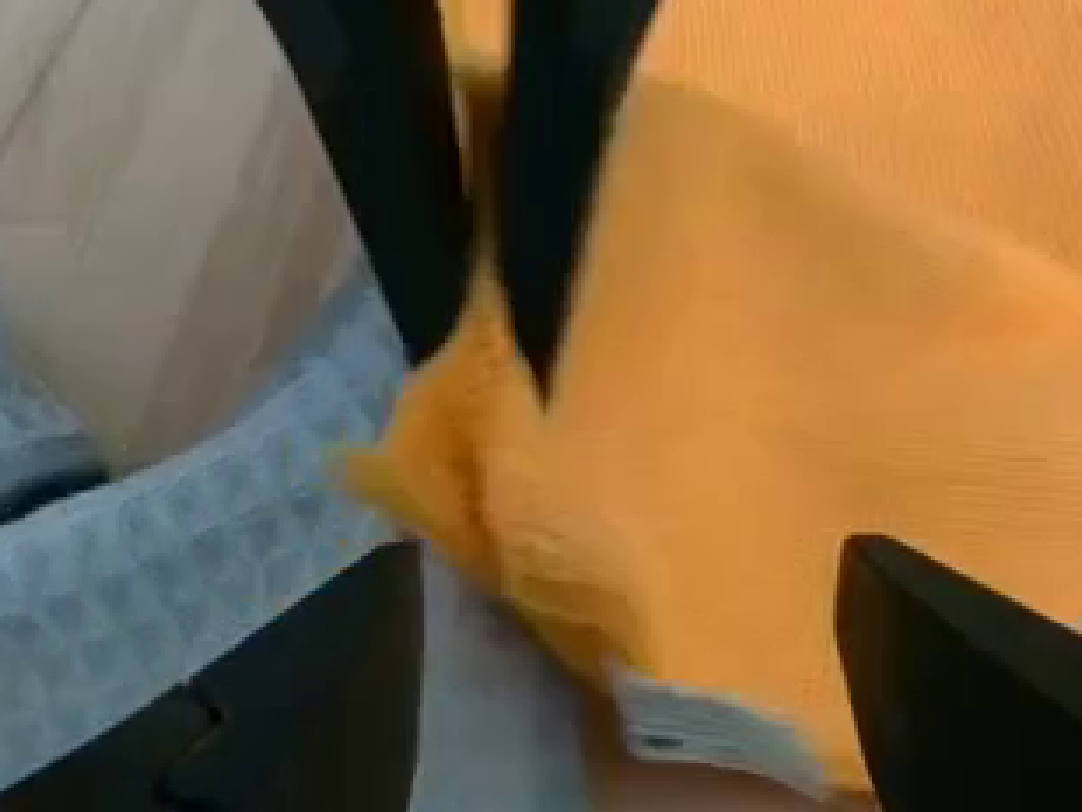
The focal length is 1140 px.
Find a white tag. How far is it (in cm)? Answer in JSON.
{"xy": [691, 722], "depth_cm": 14.8}
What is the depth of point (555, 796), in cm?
15.1
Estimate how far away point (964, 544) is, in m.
0.173
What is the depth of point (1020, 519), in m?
0.175
